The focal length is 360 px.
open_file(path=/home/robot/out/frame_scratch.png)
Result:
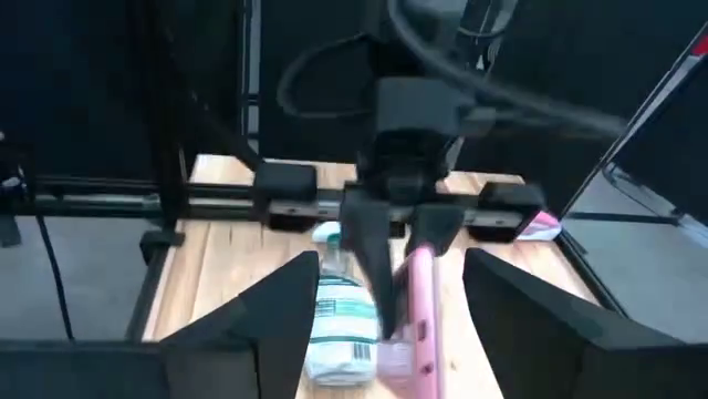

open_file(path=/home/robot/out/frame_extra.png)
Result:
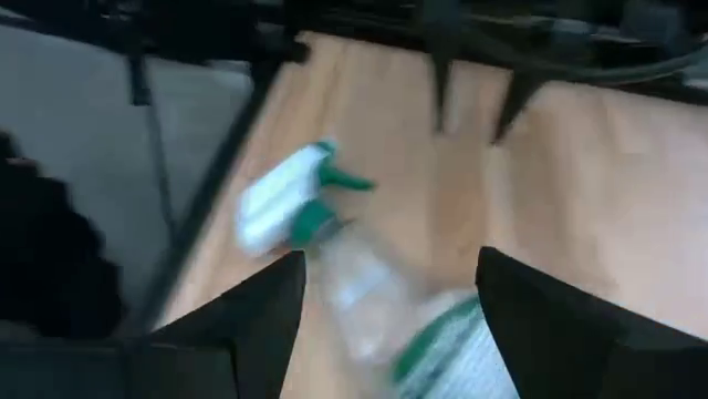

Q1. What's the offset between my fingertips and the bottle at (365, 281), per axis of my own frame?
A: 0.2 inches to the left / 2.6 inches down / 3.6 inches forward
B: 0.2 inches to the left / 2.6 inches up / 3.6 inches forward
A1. A

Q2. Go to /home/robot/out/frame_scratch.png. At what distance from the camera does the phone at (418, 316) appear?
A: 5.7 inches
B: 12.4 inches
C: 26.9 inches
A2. A

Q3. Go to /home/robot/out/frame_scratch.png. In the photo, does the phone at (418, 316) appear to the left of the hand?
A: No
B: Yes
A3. A

